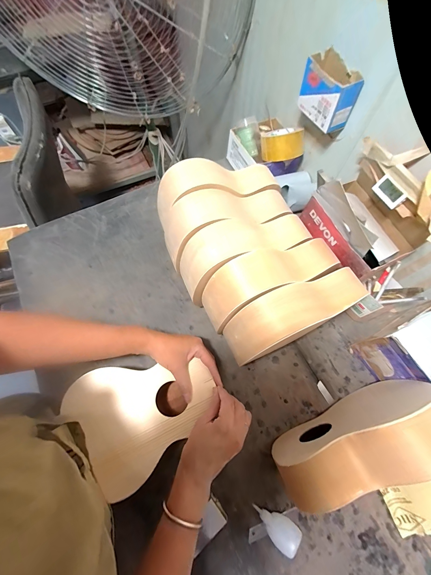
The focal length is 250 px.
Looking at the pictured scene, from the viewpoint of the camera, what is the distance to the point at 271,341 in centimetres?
35.5

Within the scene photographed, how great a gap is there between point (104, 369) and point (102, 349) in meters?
0.08

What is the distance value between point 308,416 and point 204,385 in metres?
0.22

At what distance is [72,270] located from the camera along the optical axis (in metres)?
0.60

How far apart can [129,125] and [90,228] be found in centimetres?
113.4

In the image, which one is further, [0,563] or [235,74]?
[235,74]

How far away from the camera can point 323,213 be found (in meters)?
0.51

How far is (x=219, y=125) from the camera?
1042mm

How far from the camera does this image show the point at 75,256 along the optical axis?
0.62m

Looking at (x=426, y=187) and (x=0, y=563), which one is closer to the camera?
(x=0, y=563)

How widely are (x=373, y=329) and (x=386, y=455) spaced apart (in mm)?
290

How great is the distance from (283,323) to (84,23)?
90.4 cm

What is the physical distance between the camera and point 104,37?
0.68 metres

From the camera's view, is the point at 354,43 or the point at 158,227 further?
the point at 158,227

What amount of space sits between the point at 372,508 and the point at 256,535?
20.9 centimetres

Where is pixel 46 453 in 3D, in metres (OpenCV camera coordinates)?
(-0.191, 0.188, 0.280)

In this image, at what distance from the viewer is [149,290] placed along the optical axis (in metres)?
0.59

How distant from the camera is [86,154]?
1600 mm

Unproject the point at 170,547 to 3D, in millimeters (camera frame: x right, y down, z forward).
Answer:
(-56, 324, 309)

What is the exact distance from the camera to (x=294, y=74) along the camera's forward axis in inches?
24.04

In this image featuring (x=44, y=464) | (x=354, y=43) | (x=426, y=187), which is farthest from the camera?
(x=354, y=43)

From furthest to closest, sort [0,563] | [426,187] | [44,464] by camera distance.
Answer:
[426,187] → [44,464] → [0,563]

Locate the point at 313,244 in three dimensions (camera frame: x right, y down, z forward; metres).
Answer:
(0.186, -0.081, 0.470)
